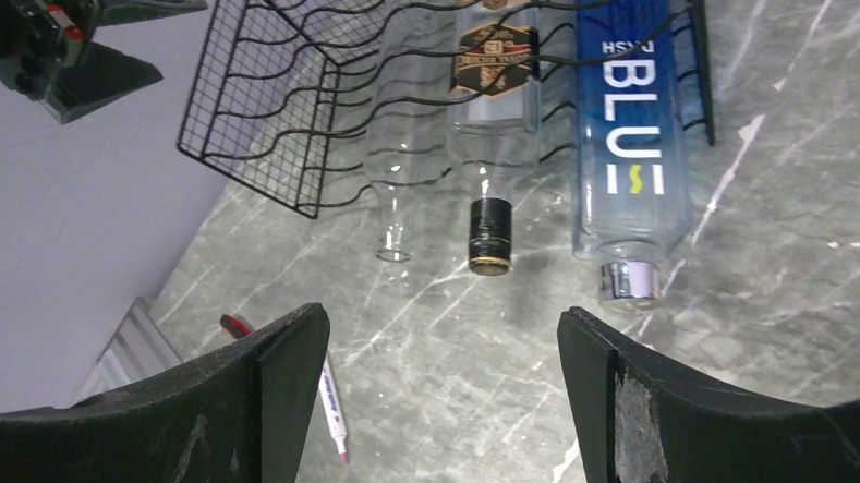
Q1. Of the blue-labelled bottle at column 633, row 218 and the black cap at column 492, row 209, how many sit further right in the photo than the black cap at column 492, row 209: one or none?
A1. one

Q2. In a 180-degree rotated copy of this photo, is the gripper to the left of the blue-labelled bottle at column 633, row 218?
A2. no

